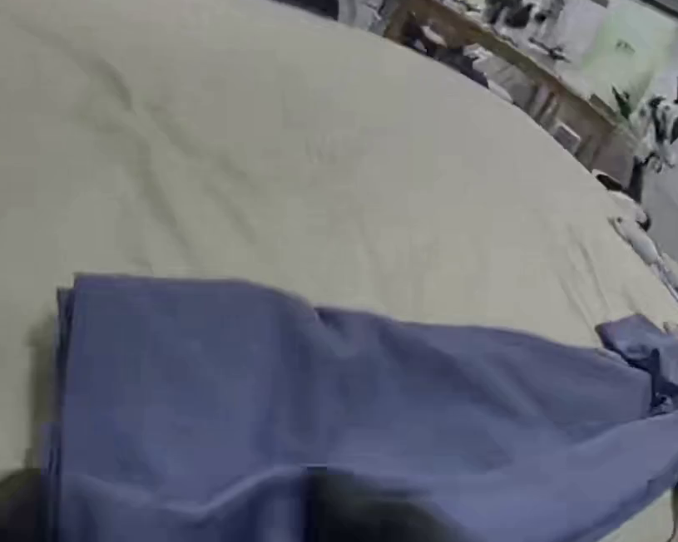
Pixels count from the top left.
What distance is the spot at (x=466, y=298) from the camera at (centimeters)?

about 34.9 cm

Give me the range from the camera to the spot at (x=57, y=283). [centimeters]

about 17.7 cm

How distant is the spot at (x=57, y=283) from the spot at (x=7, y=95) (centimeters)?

about 16.8 cm

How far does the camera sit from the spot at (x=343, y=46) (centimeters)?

about 82.2 cm

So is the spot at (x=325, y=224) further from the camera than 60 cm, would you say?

nope

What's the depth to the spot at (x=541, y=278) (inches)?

about 18.0 in

